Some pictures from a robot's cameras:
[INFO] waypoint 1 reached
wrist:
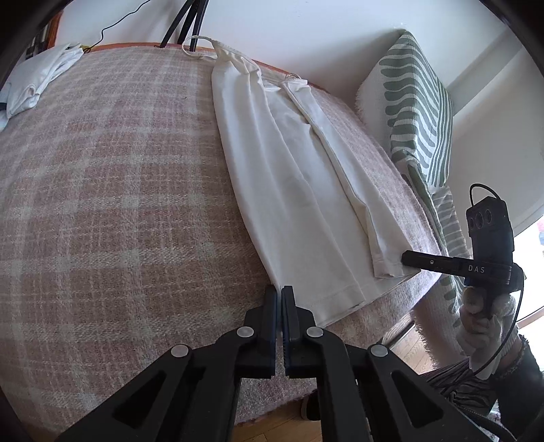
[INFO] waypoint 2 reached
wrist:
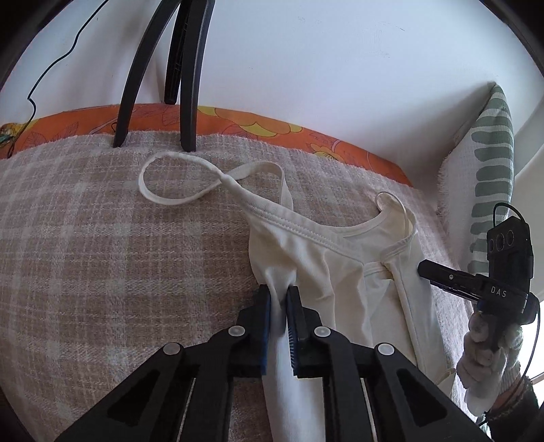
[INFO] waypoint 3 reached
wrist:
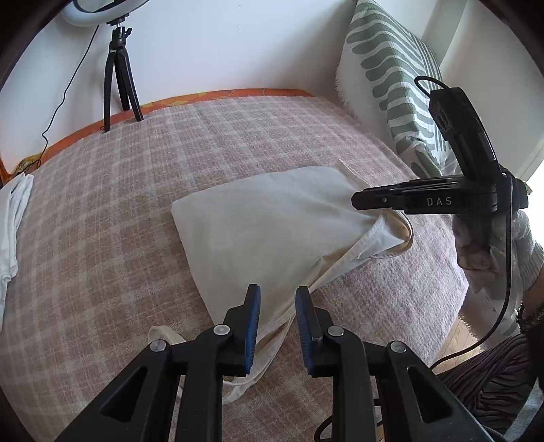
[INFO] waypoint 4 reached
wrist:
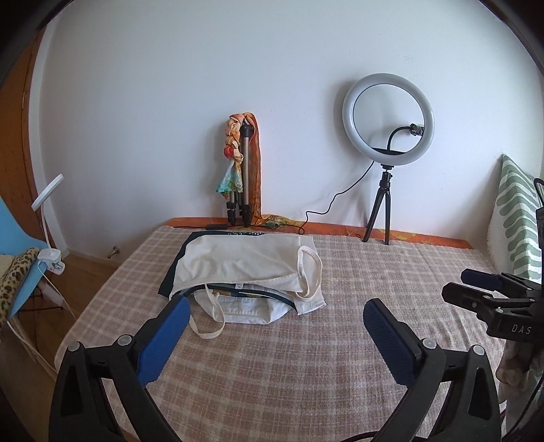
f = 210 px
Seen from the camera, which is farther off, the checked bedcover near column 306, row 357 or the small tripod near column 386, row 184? small tripod
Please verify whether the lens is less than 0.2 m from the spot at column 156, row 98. no
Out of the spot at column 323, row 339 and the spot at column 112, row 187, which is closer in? spot at column 323, row 339
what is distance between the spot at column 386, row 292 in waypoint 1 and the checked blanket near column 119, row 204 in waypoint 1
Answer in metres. 0.240
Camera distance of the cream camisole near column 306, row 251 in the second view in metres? 0.121
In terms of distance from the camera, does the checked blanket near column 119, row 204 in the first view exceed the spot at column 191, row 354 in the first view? yes
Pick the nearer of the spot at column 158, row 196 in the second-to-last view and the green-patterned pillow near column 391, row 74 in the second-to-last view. spot at column 158, row 196 in the second-to-last view
